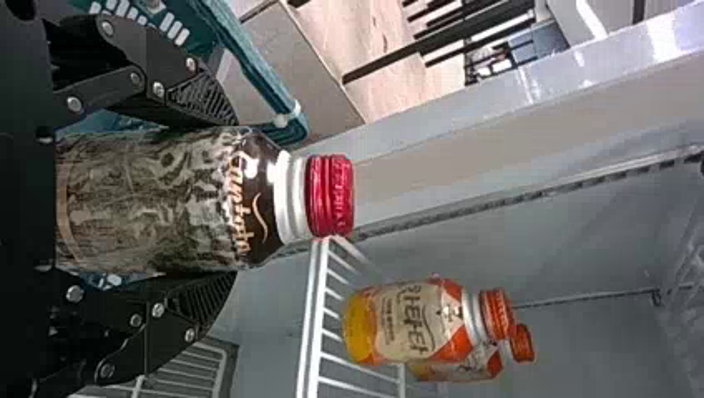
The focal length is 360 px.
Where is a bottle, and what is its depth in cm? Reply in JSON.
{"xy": [190, 203], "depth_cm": 13.8}
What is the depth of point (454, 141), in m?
0.247
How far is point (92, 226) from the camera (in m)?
0.146
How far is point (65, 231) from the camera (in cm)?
14.7
